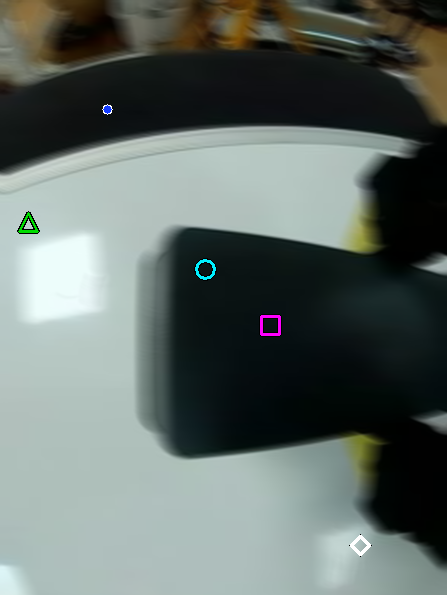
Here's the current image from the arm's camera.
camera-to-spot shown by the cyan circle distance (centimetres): 6.9
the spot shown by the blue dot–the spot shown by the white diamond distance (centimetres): 37.0
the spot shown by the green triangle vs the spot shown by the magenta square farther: spot shown by the green triangle
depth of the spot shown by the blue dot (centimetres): 21.1
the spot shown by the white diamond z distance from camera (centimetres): 15.7
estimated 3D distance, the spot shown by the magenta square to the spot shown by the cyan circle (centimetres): 1.9
